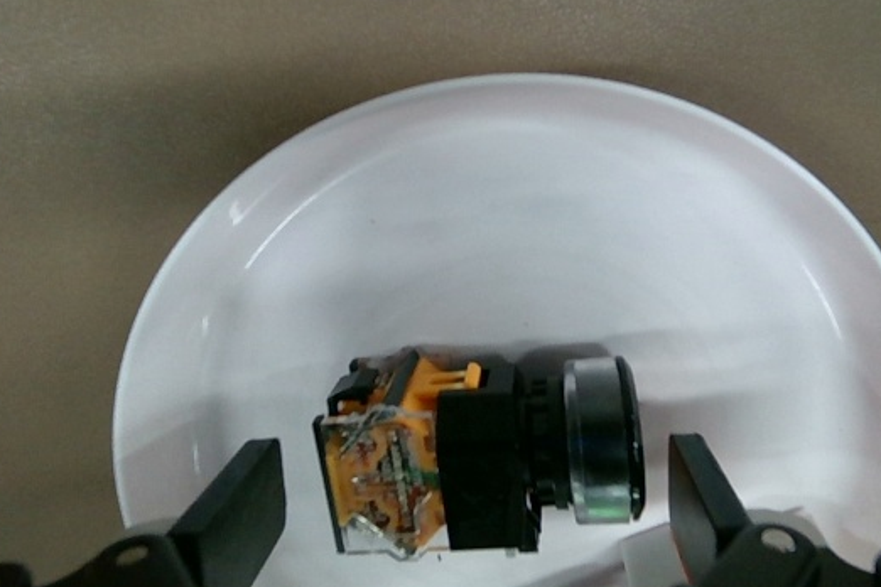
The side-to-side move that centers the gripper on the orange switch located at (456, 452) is 0.1 inches to the left.
